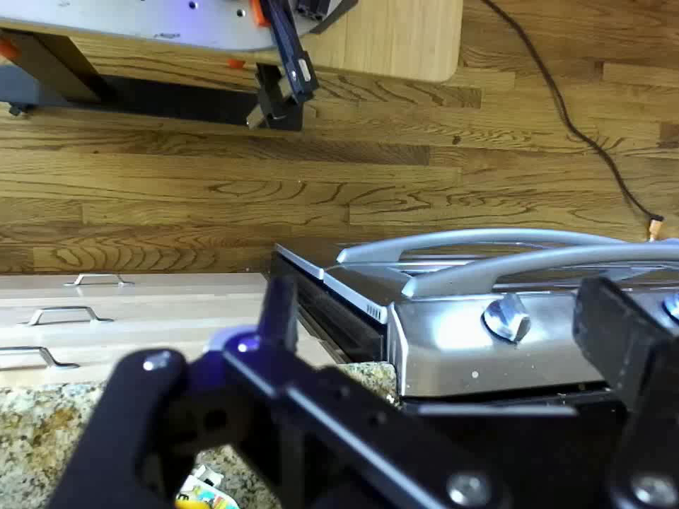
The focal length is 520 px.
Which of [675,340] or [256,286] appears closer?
[675,340]

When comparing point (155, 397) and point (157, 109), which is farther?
point (157, 109)

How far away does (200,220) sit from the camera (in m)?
1.402

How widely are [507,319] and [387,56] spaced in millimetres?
328

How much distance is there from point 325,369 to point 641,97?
204.9cm

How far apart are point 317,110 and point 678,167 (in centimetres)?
133.5

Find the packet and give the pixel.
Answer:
[202,495]

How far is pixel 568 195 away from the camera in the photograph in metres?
1.738

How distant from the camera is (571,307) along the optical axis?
61.3 centimetres

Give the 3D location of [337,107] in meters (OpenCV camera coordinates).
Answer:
(-0.007, -0.421, 1.482)

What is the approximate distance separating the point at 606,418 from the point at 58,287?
3.429ft

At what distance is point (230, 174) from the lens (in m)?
1.413

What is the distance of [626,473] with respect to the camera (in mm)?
72

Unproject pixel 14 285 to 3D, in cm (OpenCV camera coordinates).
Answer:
(-69.5, 6.8, 111.3)

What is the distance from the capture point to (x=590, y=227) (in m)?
1.778

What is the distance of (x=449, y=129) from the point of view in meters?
1.592

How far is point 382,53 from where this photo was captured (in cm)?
60.1

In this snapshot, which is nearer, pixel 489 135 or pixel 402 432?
pixel 402 432
